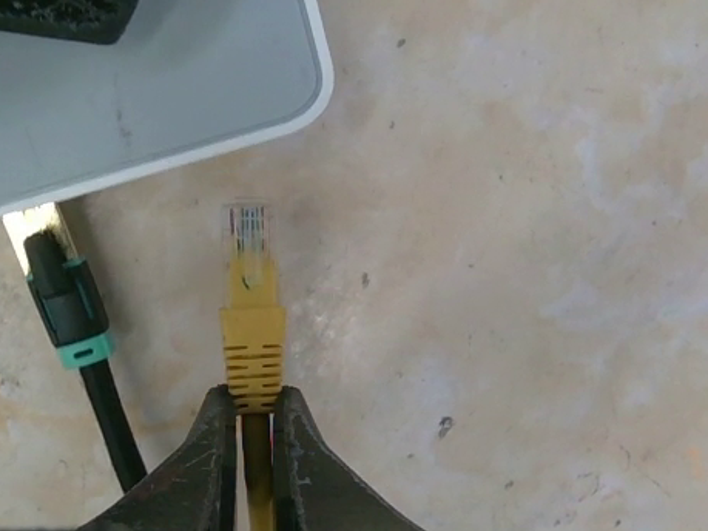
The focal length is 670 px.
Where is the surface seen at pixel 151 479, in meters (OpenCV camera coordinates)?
(-0.028, 0.030, 0.088)

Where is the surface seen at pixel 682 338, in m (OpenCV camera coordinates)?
(0.086, 0.020, 0.185)

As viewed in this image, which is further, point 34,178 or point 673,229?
point 673,229

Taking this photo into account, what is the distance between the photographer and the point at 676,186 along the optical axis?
0.177 m

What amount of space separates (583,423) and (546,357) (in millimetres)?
22

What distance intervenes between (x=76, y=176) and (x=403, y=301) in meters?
0.081

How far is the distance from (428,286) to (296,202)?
38 mm

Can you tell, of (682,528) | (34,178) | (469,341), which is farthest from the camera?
(682,528)

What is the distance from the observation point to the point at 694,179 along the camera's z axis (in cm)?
17.8

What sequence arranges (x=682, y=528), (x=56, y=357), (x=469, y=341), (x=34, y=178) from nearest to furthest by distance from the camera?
(x=34, y=178), (x=56, y=357), (x=469, y=341), (x=682, y=528)

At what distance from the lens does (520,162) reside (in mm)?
167

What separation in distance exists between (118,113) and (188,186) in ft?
0.095

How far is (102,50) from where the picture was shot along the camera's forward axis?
0.120m

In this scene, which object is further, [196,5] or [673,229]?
[673,229]

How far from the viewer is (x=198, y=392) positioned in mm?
156

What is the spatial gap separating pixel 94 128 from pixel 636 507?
0.559 feet

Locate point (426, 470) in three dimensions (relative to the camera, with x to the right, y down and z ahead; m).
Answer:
(0.018, 0.053, 0.173)

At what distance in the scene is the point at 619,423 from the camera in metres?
0.184

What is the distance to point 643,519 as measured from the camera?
191mm

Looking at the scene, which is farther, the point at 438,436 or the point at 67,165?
the point at 438,436

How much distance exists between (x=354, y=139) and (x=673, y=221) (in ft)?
0.280

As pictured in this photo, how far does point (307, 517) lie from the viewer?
0.077m

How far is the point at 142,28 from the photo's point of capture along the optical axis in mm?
122
